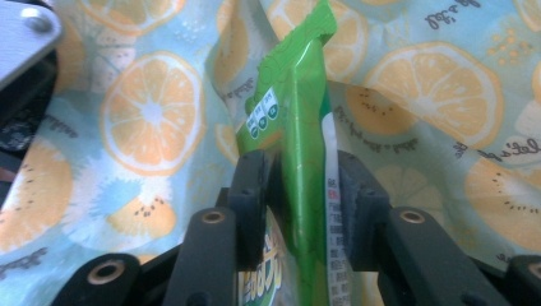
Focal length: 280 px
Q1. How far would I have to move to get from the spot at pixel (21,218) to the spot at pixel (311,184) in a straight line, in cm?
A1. 13.9 cm

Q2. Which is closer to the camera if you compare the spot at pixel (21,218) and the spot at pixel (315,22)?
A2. the spot at pixel (315,22)

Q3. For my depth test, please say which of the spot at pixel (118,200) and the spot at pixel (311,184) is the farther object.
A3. the spot at pixel (118,200)

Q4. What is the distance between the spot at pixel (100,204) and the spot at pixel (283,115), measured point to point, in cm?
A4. 11.0 cm

